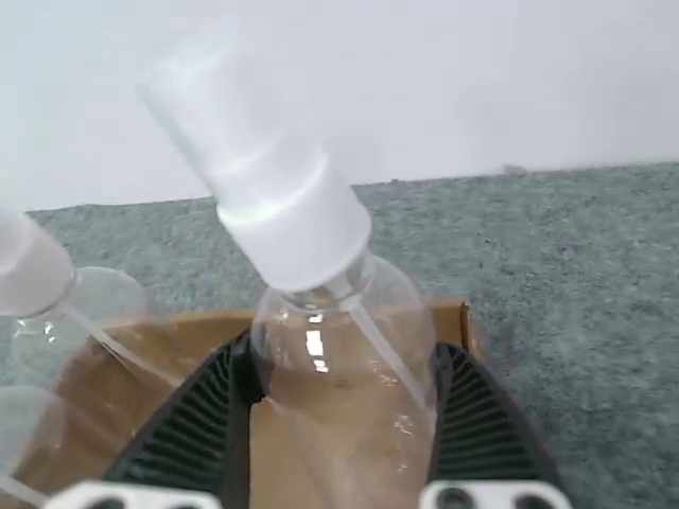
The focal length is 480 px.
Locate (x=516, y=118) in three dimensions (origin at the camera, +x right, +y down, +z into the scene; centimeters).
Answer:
(9.4, -7.8, 27.1)

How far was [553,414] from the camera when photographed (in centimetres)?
18.5

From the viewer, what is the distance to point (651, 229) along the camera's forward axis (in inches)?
9.27

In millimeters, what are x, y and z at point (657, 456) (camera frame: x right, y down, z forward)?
(108, 70, 167)

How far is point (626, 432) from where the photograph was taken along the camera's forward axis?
17.5 centimetres

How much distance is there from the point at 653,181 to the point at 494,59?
0.353 ft

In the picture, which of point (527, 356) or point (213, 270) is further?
point (213, 270)

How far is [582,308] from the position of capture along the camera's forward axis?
213 mm

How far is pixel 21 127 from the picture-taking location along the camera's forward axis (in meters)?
0.327

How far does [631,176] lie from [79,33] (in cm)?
32.0

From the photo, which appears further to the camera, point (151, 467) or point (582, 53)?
point (582, 53)

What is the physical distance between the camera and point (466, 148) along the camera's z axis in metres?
0.290

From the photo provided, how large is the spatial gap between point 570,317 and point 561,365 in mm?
25

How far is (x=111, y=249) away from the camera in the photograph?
1.111ft

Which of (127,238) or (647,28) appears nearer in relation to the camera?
(647,28)

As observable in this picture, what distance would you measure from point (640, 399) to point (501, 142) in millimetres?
159

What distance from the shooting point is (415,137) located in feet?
0.955
